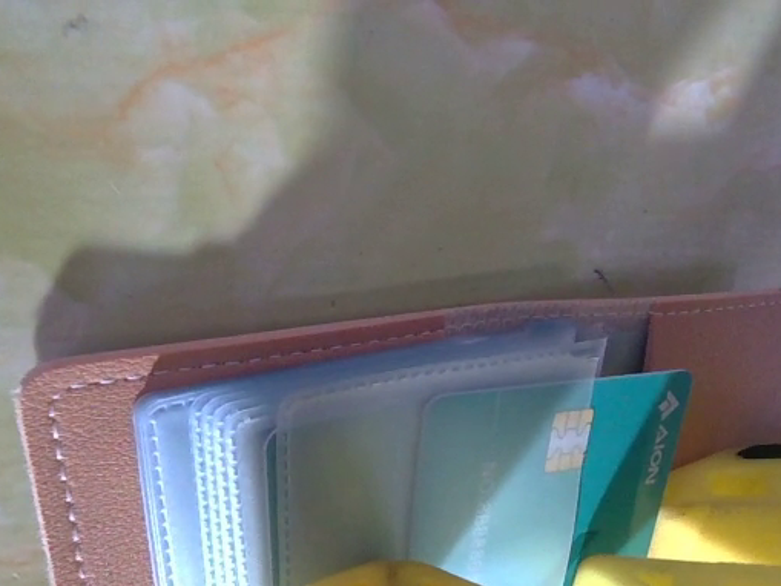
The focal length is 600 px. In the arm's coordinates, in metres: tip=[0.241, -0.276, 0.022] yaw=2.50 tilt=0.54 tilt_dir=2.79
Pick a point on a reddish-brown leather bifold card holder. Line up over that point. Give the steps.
Reddish-brown leather bifold card holder: at (755, 352)
Spot straight below the gripper: (392, 556)
Gap right in the picture ≈ 0.084 m
Gap up in the picture ≈ 0.021 m
Picture right, in the arm's axes = (cos(yaw), sin(yaw)) = (cos(2.50), sin(2.50)) = (-0.801, 0.598)
Picture up, in the arm's axes = (-sin(yaw), cos(yaw)) = (-0.598, -0.801)
Move = gap right × picture right + gap up × picture up = 0.084 × (-0.801, 0.598) + 0.021 × (-0.598, -0.801) = (-0.080, 0.033) m
Target = tip + move = (0.241, -0.276) + (-0.080, 0.033) = (0.161, -0.243) m
Length of the move = √((-0.080)² + 0.033²) = 0.087 m
Lined up before the move (within 0.02 m)? 0.087 ≥ 0.02, so no
